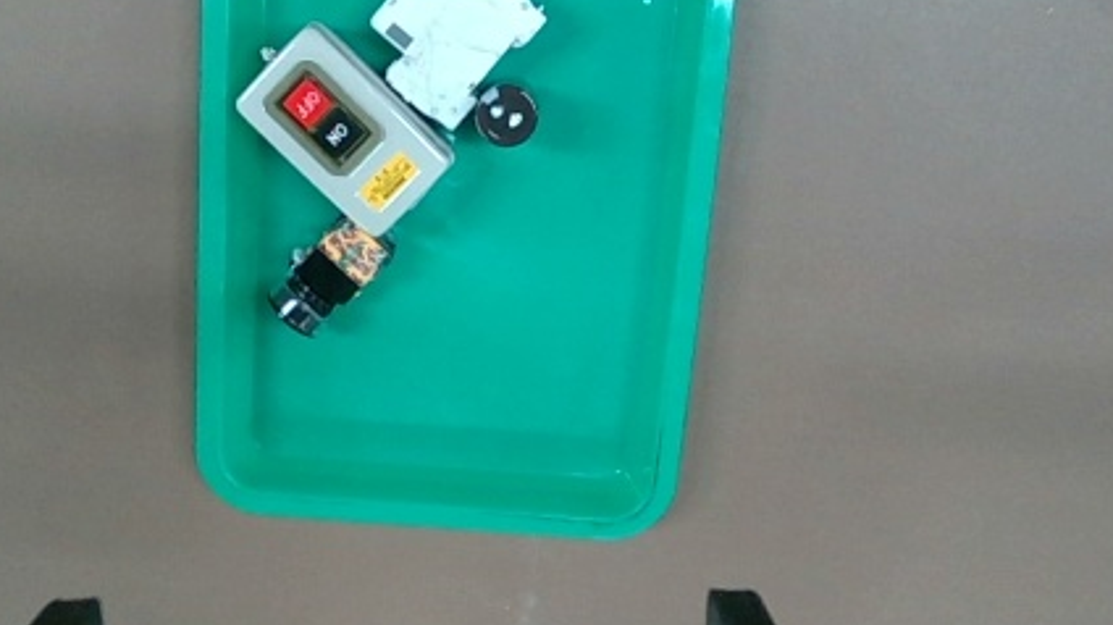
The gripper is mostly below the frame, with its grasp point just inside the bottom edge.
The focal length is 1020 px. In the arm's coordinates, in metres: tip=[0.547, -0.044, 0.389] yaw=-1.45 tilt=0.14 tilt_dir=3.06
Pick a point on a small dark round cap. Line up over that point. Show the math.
Small dark round cap: at (505, 114)
Spot straight below the gripper: (478, 177)
Error right in the picture: about 0.015 m
Error up in the picture: about 0.039 m
Picture right, in the arm's axes = (cos(yaw), sin(yaw)) = (cos(-1.45), sin(-1.45)) = (0.121, -0.993)
Picture up, in the arm's axes = (-sin(yaw), cos(yaw)) = (0.993, 0.121)
Move = error right * picture right + error up * picture up = 0.015 * (0.121, -0.993) + 0.039 * (0.993, 0.121) = (0.041, -0.010) m
New position = tip + move = (0.547, -0.044) + (0.041, -0.010) = (0.588, -0.054) m
Distance to move = sqrt(0.041^2 + (-0.010)^2) = 0.042 m
Lined up before the move (within 0.02 m)? 0.042 >= 0.02, so no
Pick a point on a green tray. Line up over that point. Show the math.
Green tray: at (500, 387)
Spot straight below the gripper: (478, 177)
Error right in the picture: about 0.011 m
Error up in the picture: about -0.120 m
Picture right, in the arm's axes = (cos(yaw), sin(yaw)) = (cos(-1.45), sin(-1.45)) = (0.121, -0.993)
Picture up, in the arm's axes = (-sin(yaw), cos(yaw)) = (0.993, 0.121)
Move = error right * picture right + error up * picture up = 0.011 * (0.121, -0.993) + (-0.120) * (0.993, 0.121) = (-0.118, -0.025) m
New position = tip + move = (0.547, -0.044) + (-0.118, -0.025) = (0.429, -0.069) m
Distance to move = sqrt((-0.118)^2 + (-0.025)^2) = 0.121 m
Lined up before the move (within 0.02 m)? 0.121 >= 0.02, so no
